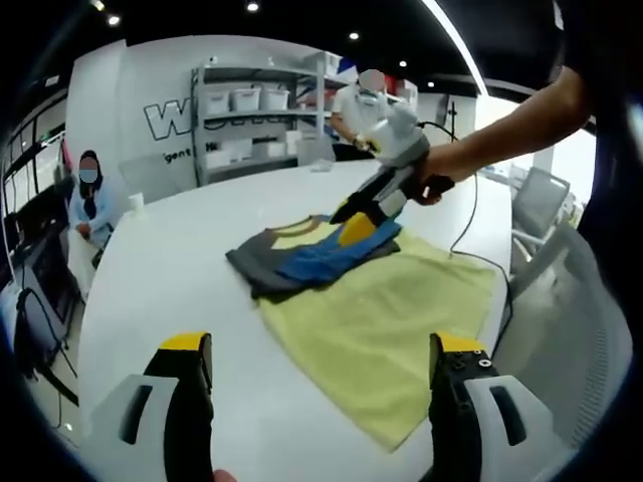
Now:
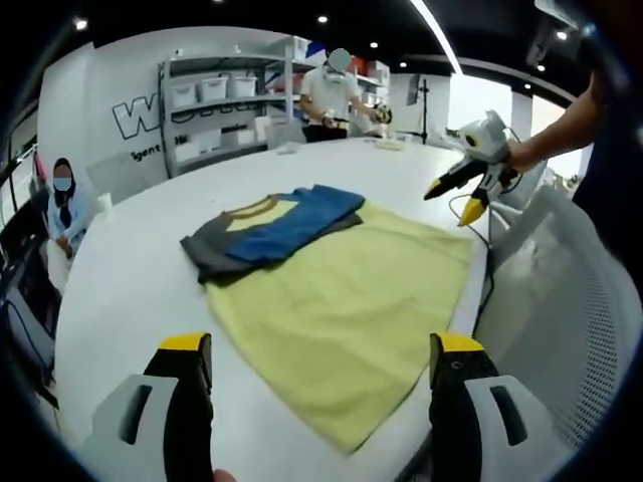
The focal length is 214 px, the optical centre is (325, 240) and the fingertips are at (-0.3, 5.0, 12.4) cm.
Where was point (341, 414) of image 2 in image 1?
[386, 416]
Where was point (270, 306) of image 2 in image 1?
[322, 324]
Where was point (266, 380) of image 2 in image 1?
[321, 388]
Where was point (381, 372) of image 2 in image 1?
[419, 383]
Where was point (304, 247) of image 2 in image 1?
[350, 271]
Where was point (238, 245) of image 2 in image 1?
[287, 264]
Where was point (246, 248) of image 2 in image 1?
[296, 268]
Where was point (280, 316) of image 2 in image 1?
[332, 333]
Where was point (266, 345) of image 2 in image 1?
[320, 358]
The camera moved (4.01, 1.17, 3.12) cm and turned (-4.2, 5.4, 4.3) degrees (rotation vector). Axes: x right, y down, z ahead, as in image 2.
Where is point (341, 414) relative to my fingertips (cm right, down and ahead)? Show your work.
Match in image 1: (386, 416)
Lens distortion: too large to triangulate
Depth by eye ≈ 12.4 cm
Right of the camera ≈ 1.2 cm
Down from the camera ≈ 13.4 cm
From the fingertips = (right, down, depth) − fingertips = (1.2, 13.4, 12.4) − (-0.3, 5.0, 12.4) = (1.5, 8.4, 0.0) cm
Would the fingertips close on that exact spot? no
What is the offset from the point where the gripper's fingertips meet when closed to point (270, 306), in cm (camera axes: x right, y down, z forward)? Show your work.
Match in image 1: (322, 324)
Lens distortion: too large to triangulate
Depth by eye ≈ 21.9 cm
Right of the camera ≈ -5.9 cm
Down from the camera ≈ 7.2 cm
From the fingertips = (right, down, depth) − fingertips = (-5.9, 7.2, 21.9) − (-0.3, 5.0, 12.4) = (-5.6, 2.2, 9.5) cm
Would the fingertips close on that exact spot? no
